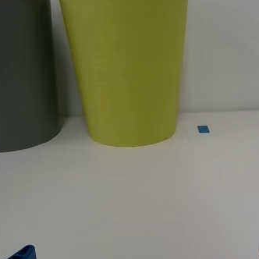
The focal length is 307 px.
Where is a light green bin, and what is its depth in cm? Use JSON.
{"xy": [127, 59], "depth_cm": 43.3}
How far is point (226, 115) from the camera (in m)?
0.64
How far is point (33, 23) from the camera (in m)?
0.44
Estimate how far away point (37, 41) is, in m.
0.46
